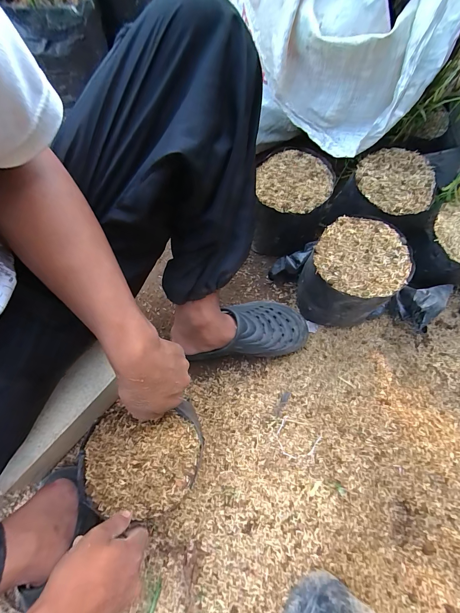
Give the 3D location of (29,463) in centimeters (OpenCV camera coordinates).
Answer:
(-29.9, 23.4, 43.0)

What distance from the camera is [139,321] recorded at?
0.306 meters

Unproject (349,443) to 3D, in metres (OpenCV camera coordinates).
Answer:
(0.203, 0.232, 0.488)

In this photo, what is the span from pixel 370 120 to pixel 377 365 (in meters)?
0.503

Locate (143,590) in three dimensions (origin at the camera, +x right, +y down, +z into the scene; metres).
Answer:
(-0.140, 0.458, 0.465)

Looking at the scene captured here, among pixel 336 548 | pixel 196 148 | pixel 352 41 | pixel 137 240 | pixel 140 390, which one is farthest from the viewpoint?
pixel 352 41

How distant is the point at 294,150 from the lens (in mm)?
595

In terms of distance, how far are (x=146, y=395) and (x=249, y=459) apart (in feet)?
0.871

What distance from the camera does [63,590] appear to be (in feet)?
0.877

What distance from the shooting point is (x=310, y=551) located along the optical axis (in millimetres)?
410

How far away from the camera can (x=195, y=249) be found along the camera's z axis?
0.410 m

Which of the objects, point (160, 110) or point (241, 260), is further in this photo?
point (241, 260)

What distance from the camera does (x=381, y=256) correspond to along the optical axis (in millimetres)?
493

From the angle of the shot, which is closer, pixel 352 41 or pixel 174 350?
pixel 174 350

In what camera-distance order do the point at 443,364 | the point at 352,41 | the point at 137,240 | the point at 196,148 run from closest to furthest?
the point at 196,148
the point at 137,240
the point at 352,41
the point at 443,364

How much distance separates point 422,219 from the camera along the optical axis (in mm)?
596

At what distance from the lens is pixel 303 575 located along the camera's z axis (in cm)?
39.5

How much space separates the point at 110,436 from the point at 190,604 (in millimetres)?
303

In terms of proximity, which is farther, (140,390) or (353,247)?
(353,247)

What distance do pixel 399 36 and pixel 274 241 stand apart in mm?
384

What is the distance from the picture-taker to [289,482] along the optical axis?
1.569 ft

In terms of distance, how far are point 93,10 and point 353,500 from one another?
117.2 centimetres

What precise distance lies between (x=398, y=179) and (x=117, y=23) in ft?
2.544
